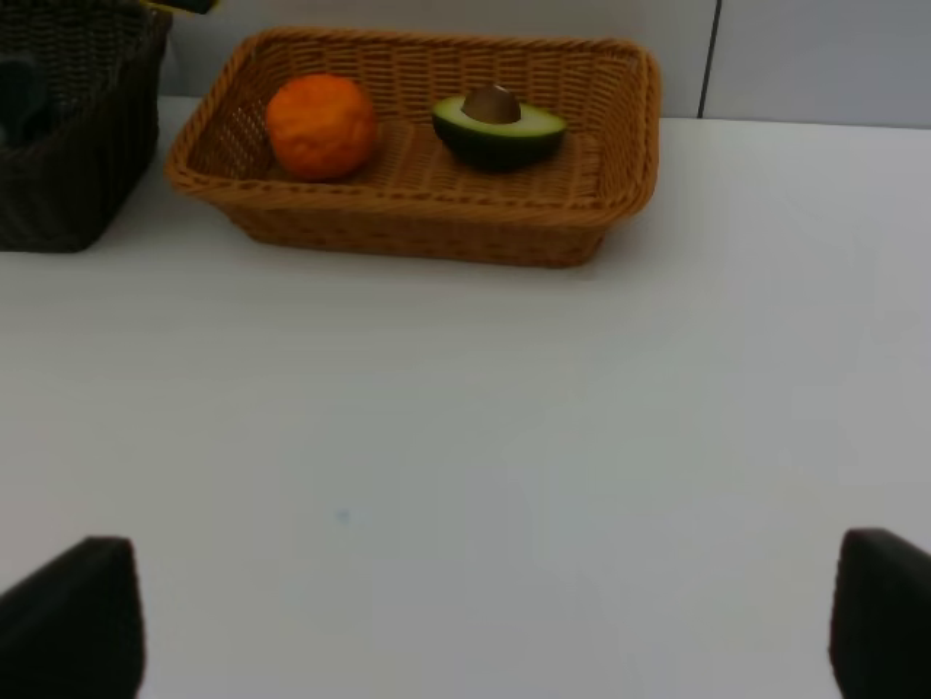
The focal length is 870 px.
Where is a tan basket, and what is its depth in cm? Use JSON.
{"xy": [415, 203], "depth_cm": 49.7}
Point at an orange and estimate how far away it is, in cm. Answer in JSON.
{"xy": [322, 123], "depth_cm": 56.3}
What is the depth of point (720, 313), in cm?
52.0
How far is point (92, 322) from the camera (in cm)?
54.1
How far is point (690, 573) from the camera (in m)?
0.405
